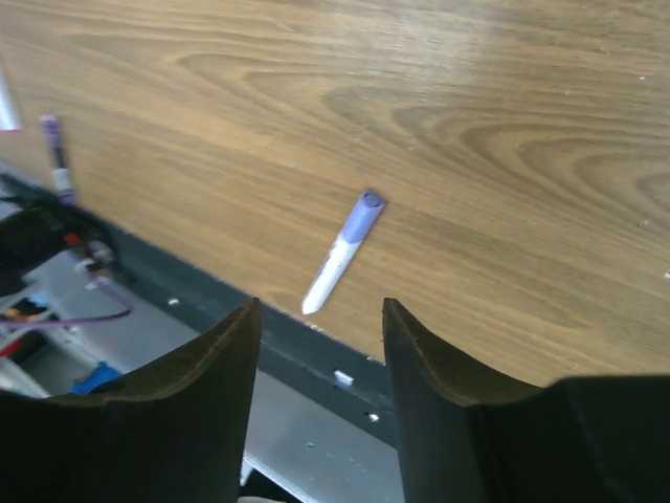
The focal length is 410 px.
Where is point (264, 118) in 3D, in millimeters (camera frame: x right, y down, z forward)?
(-38, -69, 212)

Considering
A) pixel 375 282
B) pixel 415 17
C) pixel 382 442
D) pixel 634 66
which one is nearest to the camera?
pixel 634 66

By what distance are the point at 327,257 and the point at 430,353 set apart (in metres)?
0.166

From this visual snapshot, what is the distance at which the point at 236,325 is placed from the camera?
0.380ft

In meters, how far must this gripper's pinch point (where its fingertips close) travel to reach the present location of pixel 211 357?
0.061

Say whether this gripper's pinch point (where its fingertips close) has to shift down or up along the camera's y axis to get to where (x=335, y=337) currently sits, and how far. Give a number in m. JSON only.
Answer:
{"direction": "down", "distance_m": 0.044}

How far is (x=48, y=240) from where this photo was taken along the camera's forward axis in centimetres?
45.1

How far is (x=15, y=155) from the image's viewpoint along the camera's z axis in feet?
1.430

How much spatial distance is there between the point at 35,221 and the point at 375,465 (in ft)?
1.484

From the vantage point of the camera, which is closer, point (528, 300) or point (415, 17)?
point (415, 17)

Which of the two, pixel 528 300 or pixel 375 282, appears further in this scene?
pixel 375 282

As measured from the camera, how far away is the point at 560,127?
0.460ft

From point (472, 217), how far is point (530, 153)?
39mm

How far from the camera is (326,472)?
21.44 inches

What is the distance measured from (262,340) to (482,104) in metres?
0.300

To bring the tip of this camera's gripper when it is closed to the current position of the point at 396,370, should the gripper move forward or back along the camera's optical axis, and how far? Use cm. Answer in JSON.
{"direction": "back", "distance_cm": 3.6}

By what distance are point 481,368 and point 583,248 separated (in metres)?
0.108

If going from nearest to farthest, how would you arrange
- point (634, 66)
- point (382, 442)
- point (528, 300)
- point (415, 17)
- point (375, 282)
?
point (634, 66)
point (415, 17)
point (528, 300)
point (375, 282)
point (382, 442)

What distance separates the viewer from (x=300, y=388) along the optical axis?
40.8 cm

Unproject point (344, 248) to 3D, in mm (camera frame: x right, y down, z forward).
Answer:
(4, -3, 226)

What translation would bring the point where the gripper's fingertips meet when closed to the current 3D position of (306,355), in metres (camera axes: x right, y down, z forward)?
(-0.021, 0.069, 0.209)

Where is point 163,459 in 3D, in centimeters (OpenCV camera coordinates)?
(-2.8, 3.3, 6.6)

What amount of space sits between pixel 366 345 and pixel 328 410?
147mm

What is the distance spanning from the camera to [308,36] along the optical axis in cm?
17.0

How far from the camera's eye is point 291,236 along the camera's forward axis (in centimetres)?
26.1

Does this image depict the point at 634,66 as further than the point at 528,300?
No

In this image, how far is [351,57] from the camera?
0.542ft
